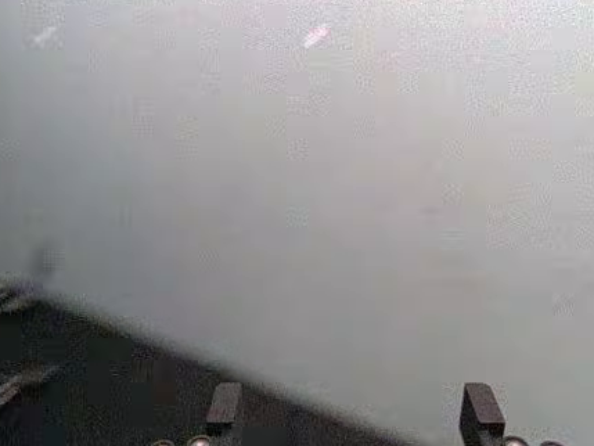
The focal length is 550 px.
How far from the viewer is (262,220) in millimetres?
562

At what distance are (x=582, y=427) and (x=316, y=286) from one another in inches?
10.15

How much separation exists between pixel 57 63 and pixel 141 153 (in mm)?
192

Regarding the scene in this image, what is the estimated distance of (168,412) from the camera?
53.2 cm

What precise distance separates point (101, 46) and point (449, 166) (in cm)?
45.8

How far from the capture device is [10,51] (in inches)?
30.97

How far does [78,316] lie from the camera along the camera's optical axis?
0.762 m

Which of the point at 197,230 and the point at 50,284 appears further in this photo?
the point at 50,284

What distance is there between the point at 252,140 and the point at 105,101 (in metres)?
0.238

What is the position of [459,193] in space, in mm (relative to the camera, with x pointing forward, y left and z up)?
(435, -131, 24)

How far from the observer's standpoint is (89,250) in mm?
752

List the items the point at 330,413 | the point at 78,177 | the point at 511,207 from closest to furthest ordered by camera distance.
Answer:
the point at 511,207 → the point at 330,413 → the point at 78,177

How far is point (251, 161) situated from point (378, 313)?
0.654 ft

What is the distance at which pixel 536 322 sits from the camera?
41.3cm

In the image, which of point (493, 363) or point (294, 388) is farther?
point (294, 388)

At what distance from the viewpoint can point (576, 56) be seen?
0.369m

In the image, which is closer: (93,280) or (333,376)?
(333,376)

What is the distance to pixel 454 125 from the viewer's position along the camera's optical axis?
1.407ft

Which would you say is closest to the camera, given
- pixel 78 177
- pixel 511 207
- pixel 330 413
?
pixel 511 207

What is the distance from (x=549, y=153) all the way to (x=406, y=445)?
28.1cm

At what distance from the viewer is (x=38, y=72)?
756 millimetres

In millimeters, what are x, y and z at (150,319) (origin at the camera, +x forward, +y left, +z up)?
(699, 185, -122)

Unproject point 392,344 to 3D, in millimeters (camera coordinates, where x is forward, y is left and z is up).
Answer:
(494, -88, -111)
